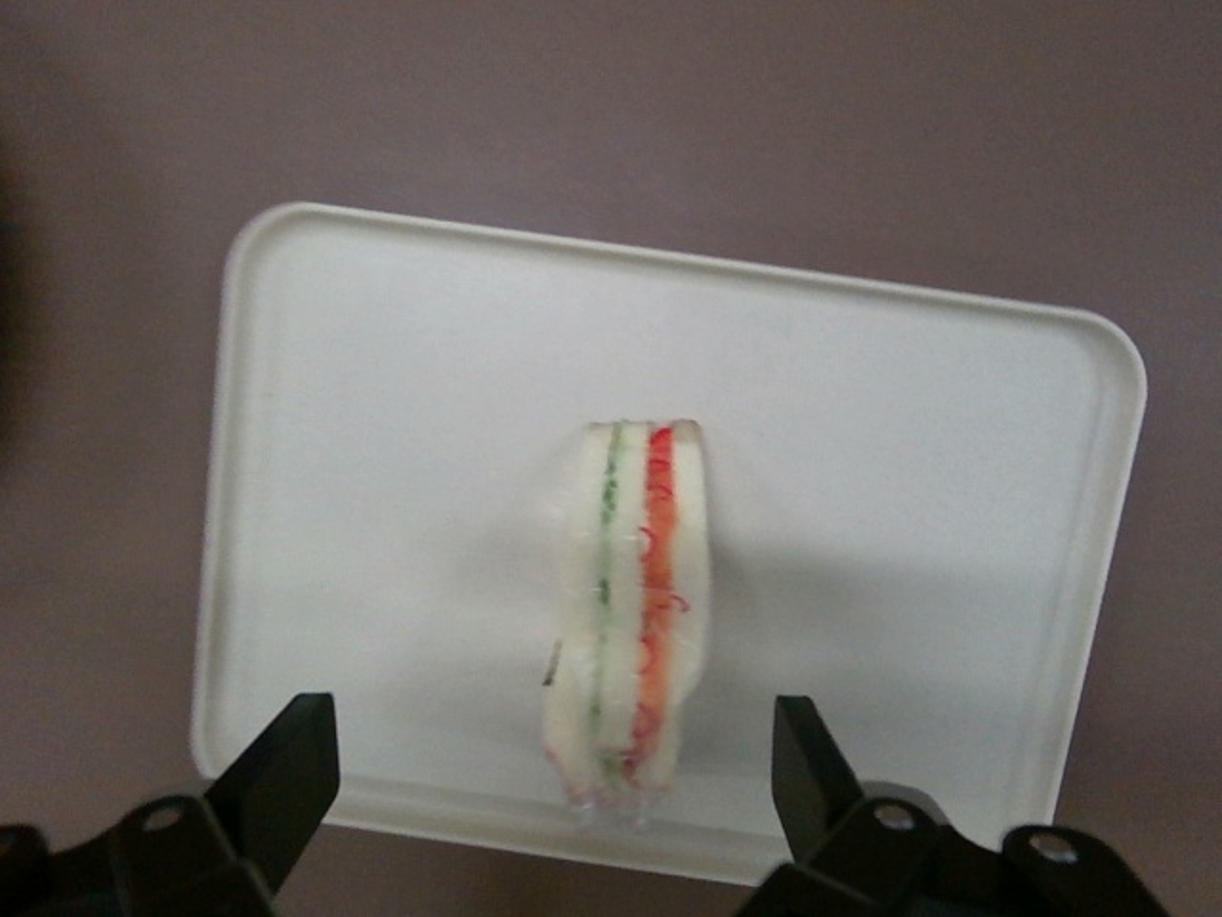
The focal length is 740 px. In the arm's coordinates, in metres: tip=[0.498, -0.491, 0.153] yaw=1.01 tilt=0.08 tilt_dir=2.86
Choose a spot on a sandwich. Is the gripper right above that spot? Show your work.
Sandwich: pixel (632, 612)
Going straight down, the gripper lands at: (587, 587)
Error right in the image ≈ 0.016 m
Error up in the image ≈ -0.007 m
Image right, in the arm's axes = (cos(yaw), sin(yaw)) = (cos(1.01), sin(1.01)) = (0.532, 0.847)
Image up, in the arm's axes = (-sin(yaw), cos(yaw)) = (-0.847, 0.532)
Move = error right × image right + error up × image up = 0.016 × (0.532, 0.847) + (-0.007) × (-0.847, 0.532) = (0.014, 0.010) m
Target = tip + move = (0.498, -0.491) + (0.014, 0.010) = (0.512, -0.481) m
Distance to move = √(0.014² + 0.010²) = 0.017 m
Lined up (within 0.02 m)? 0.017 < 0.02, so yes
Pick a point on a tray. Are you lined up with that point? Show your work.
Tray: pixel (382, 421)
Going straight down, the gripper lands at: (587, 587)
Error right in the image ≈ -0.088 m
Error up in the image ≈ 0.061 m
Image right, in the arm's axes = (cos(yaw), sin(yaw)) = (cos(1.01), sin(1.01)) = (0.532, 0.847)
Image up, in the arm's axes = (-sin(yaw), cos(yaw)) = (-0.847, 0.532)
Move = error right × image right + error up × image up = -0.088 × (0.532, 0.847) + 0.061 × (-0.847, 0.532) = (-0.098, -0.042) m
Target = tip + move = (0.498, -0.491) + (-0.098, -0.042) = (0.400, -0.533) m
Distance to move = √((-0.098)² + (-0.042)²) = 0.107 m
Lined up (within 0.02 m)? 0.107 ≥ 0.02, so no
